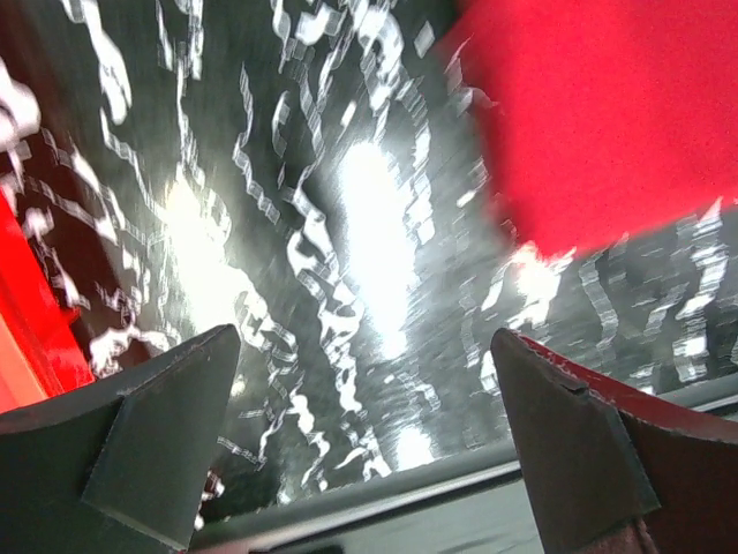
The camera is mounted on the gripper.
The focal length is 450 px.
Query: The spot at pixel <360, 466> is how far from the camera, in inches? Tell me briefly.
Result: The spot at pixel <360, 466> lies at roughly 13.1 in from the camera.
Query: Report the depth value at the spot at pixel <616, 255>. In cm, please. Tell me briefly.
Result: Measured from the camera, the spot at pixel <616, 255> is 32.4 cm away.
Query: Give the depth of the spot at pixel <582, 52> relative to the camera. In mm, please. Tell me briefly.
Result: In this image, the depth of the spot at pixel <582, 52> is roughly 256 mm.
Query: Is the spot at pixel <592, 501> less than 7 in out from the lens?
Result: yep
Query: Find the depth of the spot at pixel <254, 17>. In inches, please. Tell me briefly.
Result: Along the camera's viewing axis, the spot at pixel <254, 17> is 9.2 in out.
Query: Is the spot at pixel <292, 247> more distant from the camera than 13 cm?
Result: yep
